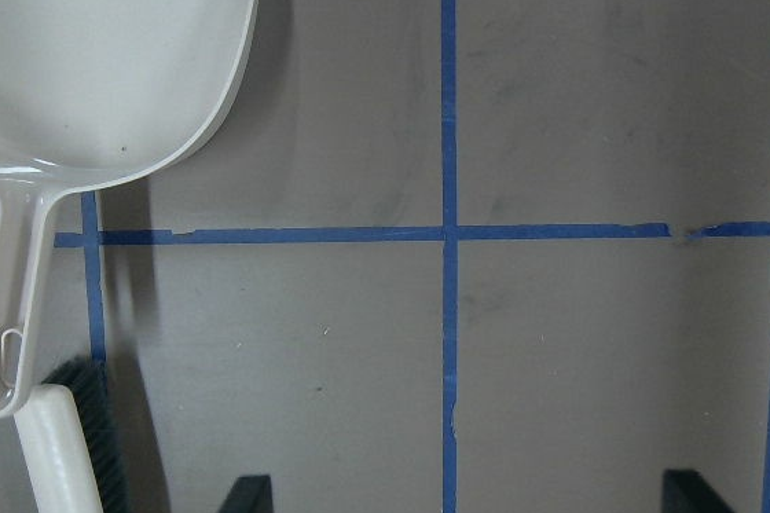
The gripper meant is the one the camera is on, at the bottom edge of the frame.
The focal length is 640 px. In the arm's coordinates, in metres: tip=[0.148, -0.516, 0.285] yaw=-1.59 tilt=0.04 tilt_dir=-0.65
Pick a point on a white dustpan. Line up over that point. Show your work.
White dustpan: at (114, 40)
Going straight down, the gripper lands at: (426, 316)
Gap right in the picture ≈ -0.204 m
Gap up in the picture ≈ 0.190 m
Picture right, in the arm's axes = (cos(yaw), sin(yaw)) = (cos(-1.59), sin(-1.59)) = (-0.019, -1.000)
Picture up, in the arm's axes = (-sin(yaw), cos(yaw)) = (1.000, -0.019)
Move = gap right × picture right + gap up × picture up = -0.204 × (-0.019, -1.000) + 0.190 × (1.000, -0.019) = (0.194, 0.200) m
Target = tip + move = (0.148, -0.516) + (0.194, 0.200) = (0.342, -0.316) m
Distance to move = √(0.194² + 0.200²) = 0.279 m
Lined up to begin with (within 0.02 m)? 0.279 ≥ 0.02, so no
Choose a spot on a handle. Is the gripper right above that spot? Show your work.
Handle: at (25, 205)
Going straight down, the gripper lands at: (426, 316)
Gap right in the picture ≈ -0.239 m
Gap up in the picture ≈ 0.080 m
Picture right, in the arm's axes = (cos(yaw), sin(yaw)) = (cos(-1.59), sin(-1.59)) = (-0.019, -1.000)
Picture up, in the arm's axes = (-sin(yaw), cos(yaw)) = (1.000, -0.019)
Move = gap right × picture right + gap up × picture up = -0.239 × (-0.019, -1.000) + 0.080 × (1.000, -0.019) = (0.085, 0.237) m
Target = tip + move = (0.148, -0.516) + (0.085, 0.237) = (0.233, -0.279) m
Distance to move = √(0.085² + 0.237²) = 0.252 m
Lined up (within 0.02 m)? 0.252 ≥ 0.02, so no
